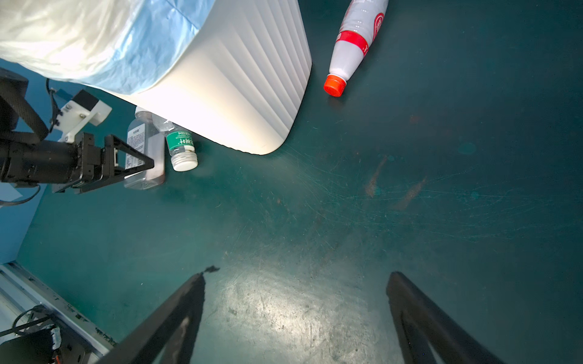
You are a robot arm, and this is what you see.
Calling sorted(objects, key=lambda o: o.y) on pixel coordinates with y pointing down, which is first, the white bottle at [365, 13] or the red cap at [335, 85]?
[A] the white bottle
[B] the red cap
[A]
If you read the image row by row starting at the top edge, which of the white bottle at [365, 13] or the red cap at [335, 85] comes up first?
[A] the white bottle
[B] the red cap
[A]
